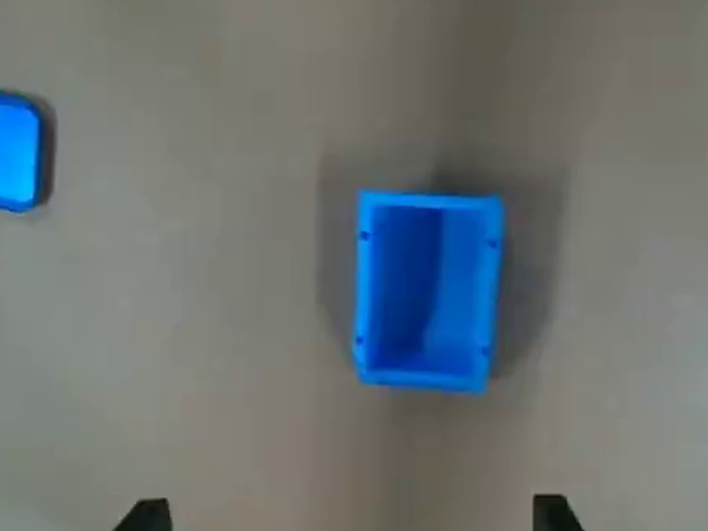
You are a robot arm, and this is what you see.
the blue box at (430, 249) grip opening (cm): 11.4
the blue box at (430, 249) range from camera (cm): 56.7
